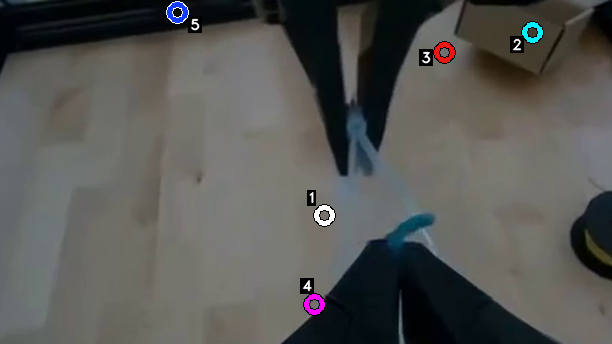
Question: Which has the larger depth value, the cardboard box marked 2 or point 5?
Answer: point 5

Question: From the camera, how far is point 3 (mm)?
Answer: 524

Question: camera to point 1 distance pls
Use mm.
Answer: 413

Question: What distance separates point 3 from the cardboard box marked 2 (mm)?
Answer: 113

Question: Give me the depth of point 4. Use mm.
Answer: 366

